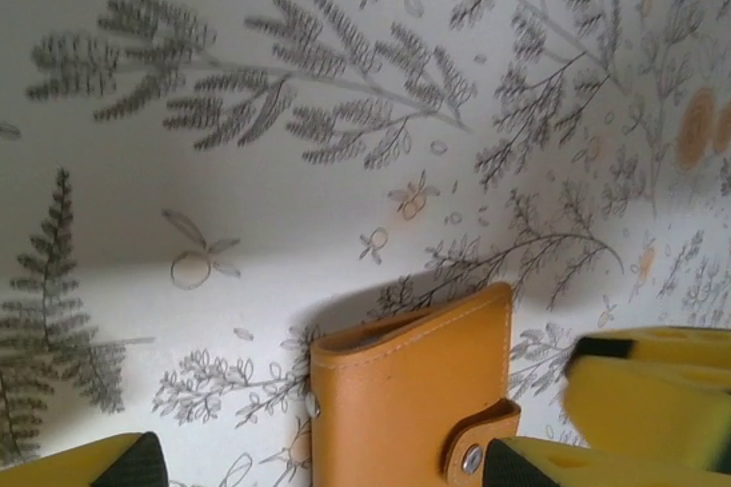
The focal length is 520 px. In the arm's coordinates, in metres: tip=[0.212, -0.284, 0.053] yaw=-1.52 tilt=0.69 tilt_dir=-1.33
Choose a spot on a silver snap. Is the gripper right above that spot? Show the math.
Silver snap: at (472, 456)
Where the gripper would land: (238, 370)
Offset right in the picture: about 0.068 m
Offset up in the picture: about -0.048 m
Picture right, in the arm's axes = (cos(yaw), sin(yaw)) = (cos(-1.52), sin(-1.52)) = (0.051, -0.999)
Picture up, in the arm's axes = (-sin(yaw), cos(yaw)) = (0.999, 0.051)
Move = offset right * picture right + offset up * picture up = 0.068 * (0.051, -0.999) + (-0.048) * (0.999, 0.051) = (-0.044, -0.070) m
New position = tip + move = (0.212, -0.284) + (-0.044, -0.070) = (0.168, -0.354) m
Distance to move = sqrt((-0.044)^2 + (-0.070)^2) = 0.083 m
Lined up (within 0.02 m)? 0.083 >= 0.02, so no
